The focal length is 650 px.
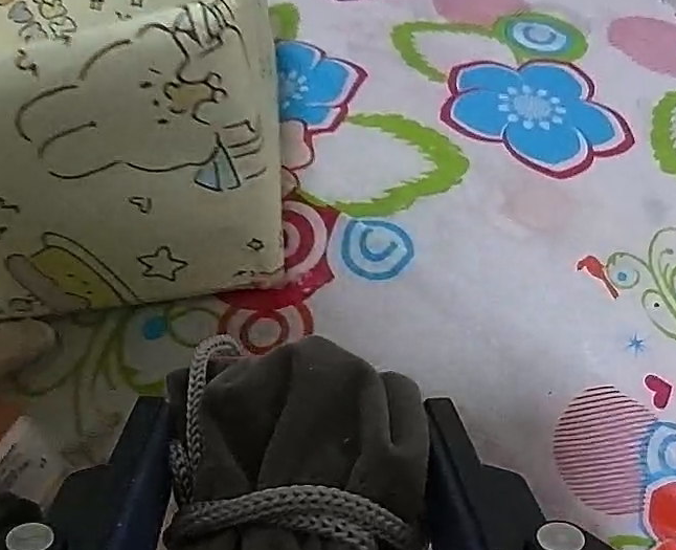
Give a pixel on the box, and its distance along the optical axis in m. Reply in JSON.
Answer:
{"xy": [6, 141], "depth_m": 0.141}

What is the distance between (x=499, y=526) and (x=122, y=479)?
0.055 meters

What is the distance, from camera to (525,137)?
24.5cm

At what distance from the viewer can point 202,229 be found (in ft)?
0.572

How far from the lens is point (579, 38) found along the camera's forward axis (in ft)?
0.967

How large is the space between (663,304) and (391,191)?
0.103 meters

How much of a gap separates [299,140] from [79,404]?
13.4cm

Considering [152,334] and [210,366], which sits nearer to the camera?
[210,366]

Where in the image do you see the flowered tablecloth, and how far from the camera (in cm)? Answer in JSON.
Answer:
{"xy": [561, 216], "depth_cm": 21.6}

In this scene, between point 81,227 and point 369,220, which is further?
point 369,220

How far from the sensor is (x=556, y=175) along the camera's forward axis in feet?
0.753

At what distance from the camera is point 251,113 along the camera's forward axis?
0.154 meters

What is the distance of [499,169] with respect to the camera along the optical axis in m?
0.233

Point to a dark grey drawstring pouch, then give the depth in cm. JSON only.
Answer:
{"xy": [287, 477], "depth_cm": 9.8}

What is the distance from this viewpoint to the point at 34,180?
15.1 cm

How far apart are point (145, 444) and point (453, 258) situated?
13.2 centimetres

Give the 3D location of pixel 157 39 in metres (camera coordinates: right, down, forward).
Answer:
(-0.039, -0.052, 0.131)

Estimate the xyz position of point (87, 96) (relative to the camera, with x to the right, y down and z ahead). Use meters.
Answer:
(-0.058, -0.041, 0.137)

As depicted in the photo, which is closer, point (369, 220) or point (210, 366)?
point (210, 366)

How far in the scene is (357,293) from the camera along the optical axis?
20.1cm
